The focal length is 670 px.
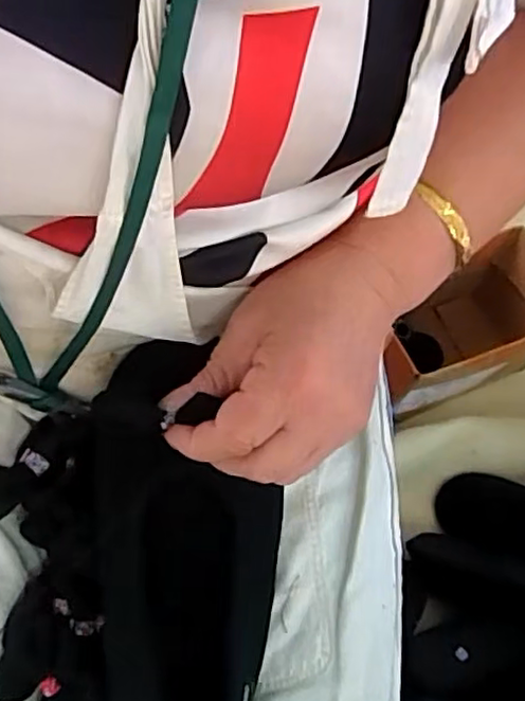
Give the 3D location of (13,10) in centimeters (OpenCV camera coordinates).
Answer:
(-7.3, -9.8, 19.5)

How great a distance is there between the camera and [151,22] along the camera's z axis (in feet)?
0.635

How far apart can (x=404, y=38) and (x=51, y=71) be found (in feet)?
0.350

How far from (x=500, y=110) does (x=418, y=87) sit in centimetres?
11.2

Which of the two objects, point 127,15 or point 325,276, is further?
point 325,276

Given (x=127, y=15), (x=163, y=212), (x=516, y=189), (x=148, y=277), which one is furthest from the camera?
(x=516, y=189)

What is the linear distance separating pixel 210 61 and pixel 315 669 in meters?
0.306

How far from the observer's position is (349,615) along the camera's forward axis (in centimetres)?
38.0

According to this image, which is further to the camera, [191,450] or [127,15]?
[191,450]

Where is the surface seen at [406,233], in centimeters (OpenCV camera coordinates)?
(6.4, -5.3, 32.2)

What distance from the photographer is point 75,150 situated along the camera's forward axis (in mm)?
231

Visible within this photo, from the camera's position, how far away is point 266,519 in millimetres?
350

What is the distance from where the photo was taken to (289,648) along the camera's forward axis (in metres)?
0.365

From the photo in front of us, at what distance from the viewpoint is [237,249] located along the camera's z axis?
0.296 m

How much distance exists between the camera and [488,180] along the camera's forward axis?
327mm

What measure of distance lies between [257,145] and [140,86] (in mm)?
44

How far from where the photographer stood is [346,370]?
30.9cm

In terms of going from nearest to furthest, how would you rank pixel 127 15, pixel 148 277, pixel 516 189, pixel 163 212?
pixel 127 15 < pixel 163 212 < pixel 148 277 < pixel 516 189

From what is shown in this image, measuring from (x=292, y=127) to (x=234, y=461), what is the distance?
0.499 ft

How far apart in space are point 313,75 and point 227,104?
28mm

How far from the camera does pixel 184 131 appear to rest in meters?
0.227

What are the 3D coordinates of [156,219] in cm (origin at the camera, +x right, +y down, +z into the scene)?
(-4.1, -4.9, 25.4)

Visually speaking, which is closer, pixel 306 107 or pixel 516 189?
pixel 306 107
